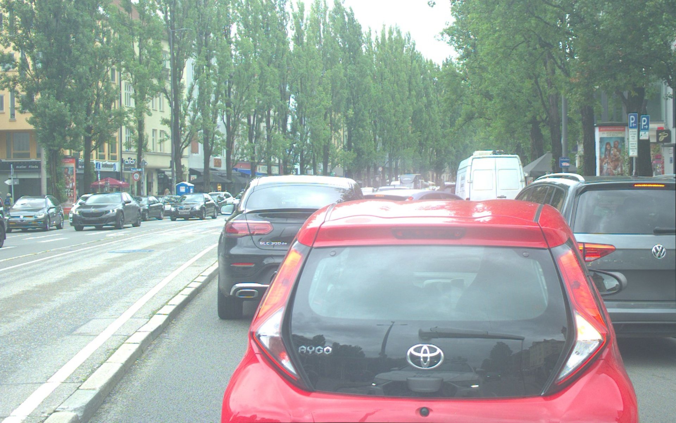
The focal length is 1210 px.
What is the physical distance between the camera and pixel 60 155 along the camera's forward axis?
75383 mm

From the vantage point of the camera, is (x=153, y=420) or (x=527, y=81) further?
(x=527, y=81)

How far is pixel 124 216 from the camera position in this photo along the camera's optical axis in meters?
47.9

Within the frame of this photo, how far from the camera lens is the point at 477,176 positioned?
120 feet

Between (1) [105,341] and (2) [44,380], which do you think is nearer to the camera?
(2) [44,380]

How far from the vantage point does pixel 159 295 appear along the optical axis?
1527 cm

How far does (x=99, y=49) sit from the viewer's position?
2919 inches

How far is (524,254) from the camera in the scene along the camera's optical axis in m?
4.58

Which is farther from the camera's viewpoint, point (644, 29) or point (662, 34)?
point (644, 29)

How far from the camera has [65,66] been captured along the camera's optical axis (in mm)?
74096

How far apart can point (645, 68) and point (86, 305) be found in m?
20.7

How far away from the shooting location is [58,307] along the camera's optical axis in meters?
13.8

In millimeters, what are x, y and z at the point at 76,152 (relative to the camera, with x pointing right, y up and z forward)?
(-16258, 3410, 75577)

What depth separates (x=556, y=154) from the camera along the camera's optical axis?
2239 inches

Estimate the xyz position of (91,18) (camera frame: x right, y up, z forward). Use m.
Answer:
(-15.03, 11.57, 74.32)

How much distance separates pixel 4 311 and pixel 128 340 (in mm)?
3014

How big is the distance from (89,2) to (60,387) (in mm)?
69569

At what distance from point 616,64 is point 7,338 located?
23079 millimetres

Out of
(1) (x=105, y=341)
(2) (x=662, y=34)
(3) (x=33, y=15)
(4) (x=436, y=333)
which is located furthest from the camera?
(3) (x=33, y=15)

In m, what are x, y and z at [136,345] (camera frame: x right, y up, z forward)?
(-1.75, -1.21, 10.60)

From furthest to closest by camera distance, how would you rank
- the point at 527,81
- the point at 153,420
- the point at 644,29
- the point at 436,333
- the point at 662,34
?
the point at 527,81, the point at 644,29, the point at 662,34, the point at 153,420, the point at 436,333

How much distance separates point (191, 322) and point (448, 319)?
776cm

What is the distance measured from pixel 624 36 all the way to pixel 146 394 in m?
21.2
